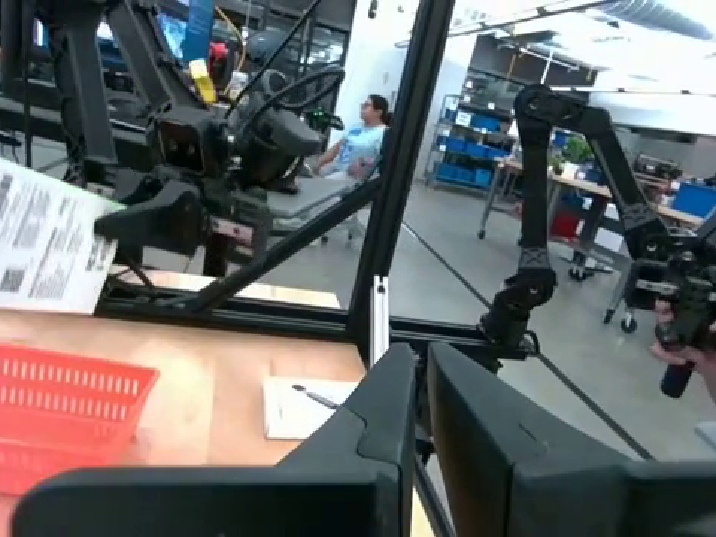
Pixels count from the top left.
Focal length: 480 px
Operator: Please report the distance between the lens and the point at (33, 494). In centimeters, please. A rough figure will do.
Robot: 4 cm
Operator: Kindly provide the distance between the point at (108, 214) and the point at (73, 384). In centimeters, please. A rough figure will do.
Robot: 17 cm
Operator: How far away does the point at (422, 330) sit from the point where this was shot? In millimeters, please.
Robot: 747 mm
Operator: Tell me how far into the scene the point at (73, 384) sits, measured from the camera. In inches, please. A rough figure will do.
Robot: 17 in
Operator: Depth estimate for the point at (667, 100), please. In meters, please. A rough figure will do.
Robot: 4.81 m
